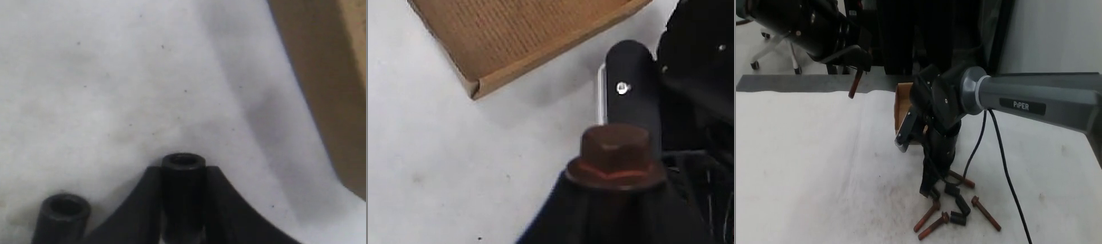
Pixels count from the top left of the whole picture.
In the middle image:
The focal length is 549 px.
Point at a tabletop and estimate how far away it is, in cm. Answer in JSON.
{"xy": [377, 180], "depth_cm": 34.3}
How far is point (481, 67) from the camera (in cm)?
38.6
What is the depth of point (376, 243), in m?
0.33
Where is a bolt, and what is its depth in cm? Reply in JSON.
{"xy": [617, 153], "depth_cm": 10.5}
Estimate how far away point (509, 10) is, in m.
0.41
